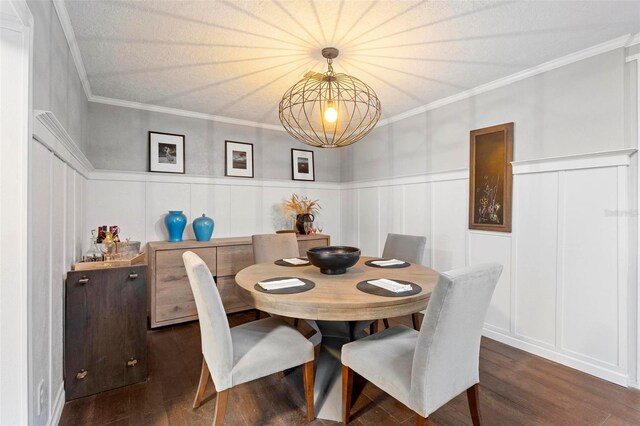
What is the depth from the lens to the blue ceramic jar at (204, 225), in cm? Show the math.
Edges: (203, 213), (203, 241)
Actual size parallel to the image plane ~ 31.4 cm
Apparent size = 241 - 213 = 28 px
Focal length ~ 300 px
Distance from the camera = focal length * actual size / apparent size = 300 * 31.4 / 28 = 336.4 cm
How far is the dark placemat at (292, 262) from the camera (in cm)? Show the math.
Edges: (273, 262), (309, 262)
Actual size parallel to the image plane ~ 28.8 cm
Apparent size = 309 - 273 = 36 px
Distance from the camera = focal length * actual size / apparent size = 300 * 28.8 / 36 = 240.0 cm
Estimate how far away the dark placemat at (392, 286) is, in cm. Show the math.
Edges: (356, 287), (421, 287)
Actual size parallel to the image plane ~ 35.6 cm
Apparent size = 421 - 356 = 65 px
Distance from the camera = focal length * actual size / apparent size = 300 * 35.6 / 65 = 164.3 cm
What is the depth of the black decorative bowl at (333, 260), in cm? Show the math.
Edges: (306, 255), (360, 254)
Actual size parallel to the image plane ~ 35.7 cm
Apparent size = sqrt((360 - 306)**2 + (255 - 254)**2) = 54 px
Distance from the camera = focal length * actual size / apparent size = 300 * 35.7 / 54 = 198.3 cm
